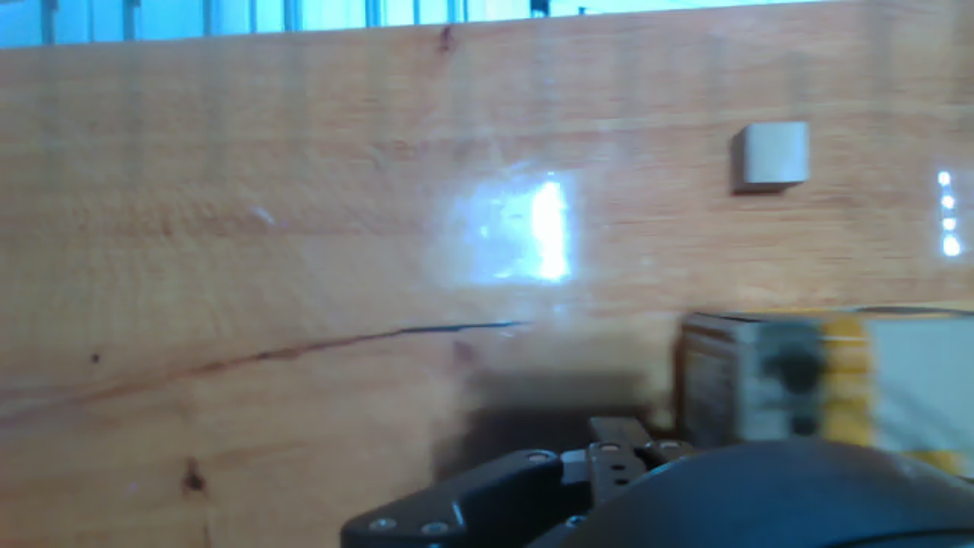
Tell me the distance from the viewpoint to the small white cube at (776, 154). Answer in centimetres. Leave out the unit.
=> 34.4
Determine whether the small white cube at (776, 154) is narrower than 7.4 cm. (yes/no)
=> yes
